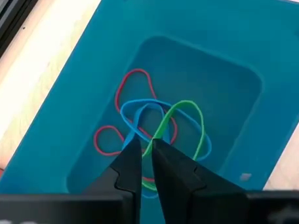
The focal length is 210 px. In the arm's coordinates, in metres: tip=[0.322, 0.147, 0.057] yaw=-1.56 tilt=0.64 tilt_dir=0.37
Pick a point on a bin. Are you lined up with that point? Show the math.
Bin: pixel (280, 73)
Going straight down, the gripper lands at: (158, 150)
Offset right in the picture ≈ 0.086 m
Offset up in the picture ≈ 0.047 m
Picture right, in the arm's axes = (cos(yaw), sin(yaw)) = (cos(-1.56), sin(-1.56)) = (0.011, -1.000)
Picture up, in the arm's axes = (-sin(yaw), cos(yaw)) = (1.000, 0.011)
Move = offset right × picture right + offset up × picture up = 0.086 × (0.011, -1.000) + 0.047 × (1.000, 0.011) = (0.048, -0.085) m
New position = tip + move = (0.322, 0.147) + (0.048, -0.085) = (0.370, 0.062) m
Distance to move = √(0.048² + (-0.085)²) = 0.098 m
Lined up (within 0.02 m)? 0.098 ≥ 0.02, so no
